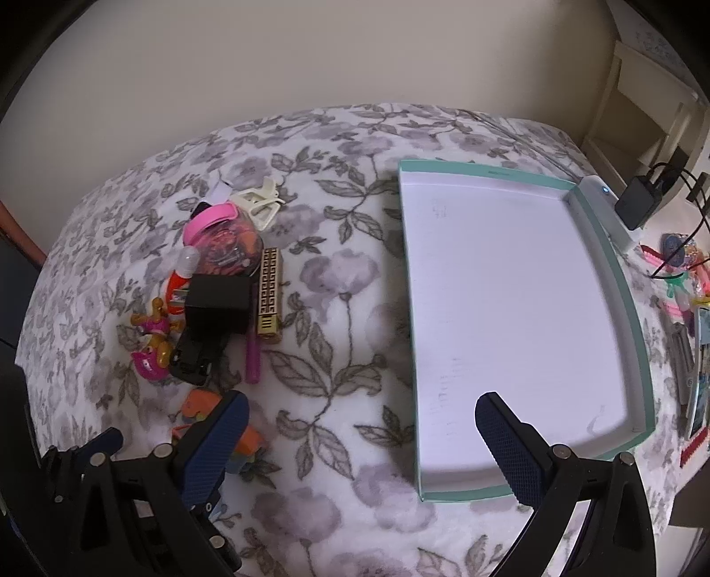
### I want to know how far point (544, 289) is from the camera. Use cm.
Close to 20 cm.

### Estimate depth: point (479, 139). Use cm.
Around 30 cm.

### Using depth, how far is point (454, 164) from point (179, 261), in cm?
Just about 27 cm.

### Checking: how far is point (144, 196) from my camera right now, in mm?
Estimated at 327 mm.

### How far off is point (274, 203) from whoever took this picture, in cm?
I'd estimate 25 cm.

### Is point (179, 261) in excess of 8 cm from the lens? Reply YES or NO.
YES

